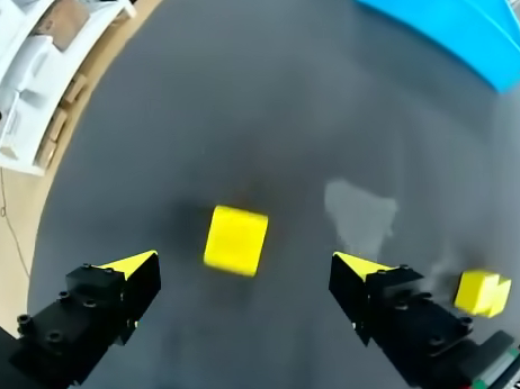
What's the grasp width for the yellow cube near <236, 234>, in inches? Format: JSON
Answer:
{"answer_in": 1.2}
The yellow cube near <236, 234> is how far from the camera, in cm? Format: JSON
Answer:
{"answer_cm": 12.3}
